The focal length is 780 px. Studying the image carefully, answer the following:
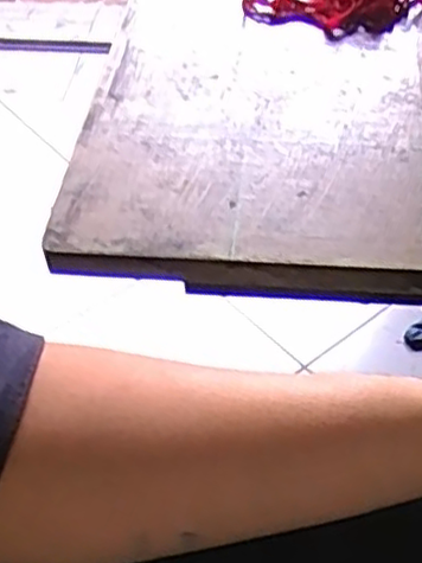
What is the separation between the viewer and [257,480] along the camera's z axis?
25.2 cm

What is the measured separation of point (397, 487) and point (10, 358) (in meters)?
0.139

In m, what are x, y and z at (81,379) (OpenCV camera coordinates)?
(-0.043, 0.033, 0.261)

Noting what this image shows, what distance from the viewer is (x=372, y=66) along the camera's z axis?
49.7 cm

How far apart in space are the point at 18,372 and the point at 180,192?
0.610 feet

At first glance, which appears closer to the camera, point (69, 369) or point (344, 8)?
point (69, 369)

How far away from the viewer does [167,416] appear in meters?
0.256

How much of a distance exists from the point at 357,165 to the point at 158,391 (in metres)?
0.222

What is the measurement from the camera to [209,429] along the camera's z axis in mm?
255

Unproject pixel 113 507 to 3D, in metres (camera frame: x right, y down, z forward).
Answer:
(-0.031, 0.073, 0.250)

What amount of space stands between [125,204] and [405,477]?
8.79 inches

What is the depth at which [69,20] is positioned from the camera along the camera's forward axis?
2.301 metres

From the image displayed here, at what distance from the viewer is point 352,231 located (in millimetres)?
397

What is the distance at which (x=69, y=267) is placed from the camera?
1.320ft

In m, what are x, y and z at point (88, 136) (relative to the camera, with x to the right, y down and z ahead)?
(-0.070, -0.083, 0.462)

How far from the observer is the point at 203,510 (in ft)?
0.829

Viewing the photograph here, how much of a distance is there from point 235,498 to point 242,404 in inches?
1.22

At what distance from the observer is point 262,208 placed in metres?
0.413

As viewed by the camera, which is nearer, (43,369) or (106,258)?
(43,369)

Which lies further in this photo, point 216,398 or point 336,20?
point 336,20

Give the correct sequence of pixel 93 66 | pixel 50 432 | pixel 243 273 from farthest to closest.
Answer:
pixel 93 66 → pixel 243 273 → pixel 50 432

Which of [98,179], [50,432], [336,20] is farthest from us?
[336,20]

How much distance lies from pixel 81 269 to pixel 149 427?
164 millimetres
